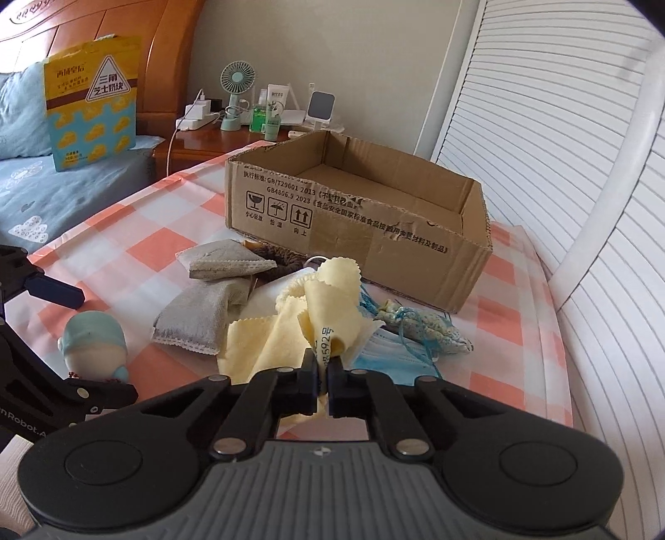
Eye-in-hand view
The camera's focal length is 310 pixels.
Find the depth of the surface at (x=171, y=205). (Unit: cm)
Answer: 33.4 cm
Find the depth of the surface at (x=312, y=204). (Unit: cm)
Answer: 25.9 cm
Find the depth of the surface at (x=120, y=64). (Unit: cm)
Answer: 46.9 cm
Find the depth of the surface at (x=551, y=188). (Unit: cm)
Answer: 42.9 cm
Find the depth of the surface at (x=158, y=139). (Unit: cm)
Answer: 72.8 cm
